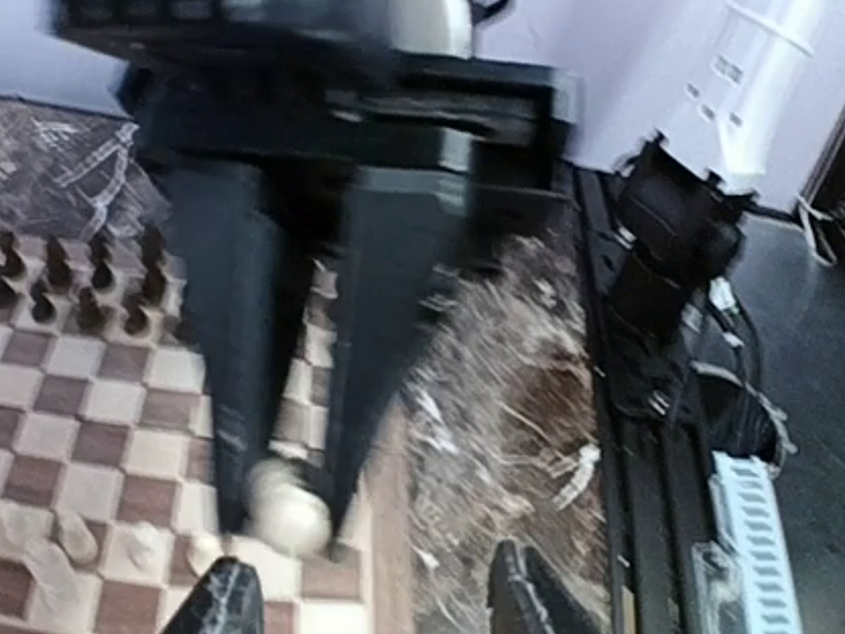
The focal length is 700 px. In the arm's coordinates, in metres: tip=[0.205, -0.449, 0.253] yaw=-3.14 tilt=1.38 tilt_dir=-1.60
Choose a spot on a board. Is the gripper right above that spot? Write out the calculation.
Board: at (35, 423)
Where the gripper would land: below the picture
Offset right in the picture ≈ -0.151 m
Offset up in the picture ≈ 0.165 m
Picture right, in the arm's axes = (cos(yaw), sin(yaw)) = (cos(-3.14), sin(-3.14)) = (-1.000, -0.002)
Picture up, in the arm's axes = (-sin(yaw), cos(yaw)) = (0.002, -1.000)
Move = offset right × picture right + offset up × picture up = -0.151 × (-1.000, -0.002) + 0.165 × (0.002, -1.000) = (0.151, -0.165) m
Target = tip + move = (0.205, -0.449) + (0.151, -0.165) = (0.356, -0.614) m
Length of the move = √(0.151² + (-0.165)²) = 0.224 m
Lined up (within 0.02 m)? 0.224 ≥ 0.02, so no
